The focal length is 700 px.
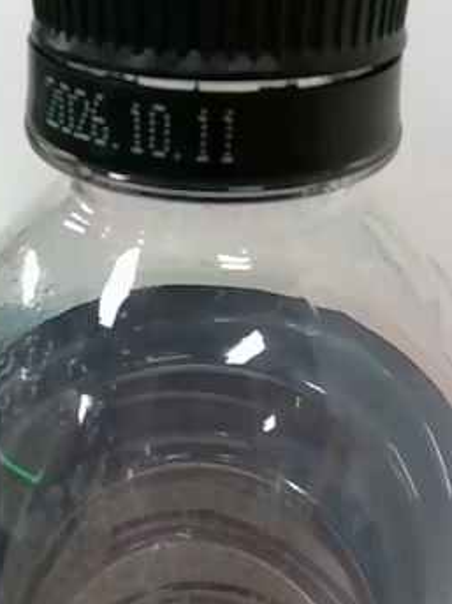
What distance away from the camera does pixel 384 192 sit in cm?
36.7

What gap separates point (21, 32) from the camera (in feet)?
1.676

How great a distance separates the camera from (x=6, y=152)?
1.878 ft

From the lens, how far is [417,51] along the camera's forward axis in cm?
33.3

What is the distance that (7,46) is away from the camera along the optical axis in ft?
1.733

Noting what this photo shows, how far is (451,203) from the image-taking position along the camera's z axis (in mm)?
347

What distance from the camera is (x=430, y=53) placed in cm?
33.0

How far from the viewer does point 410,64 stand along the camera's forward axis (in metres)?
0.337

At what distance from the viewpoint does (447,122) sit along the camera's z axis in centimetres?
33.5
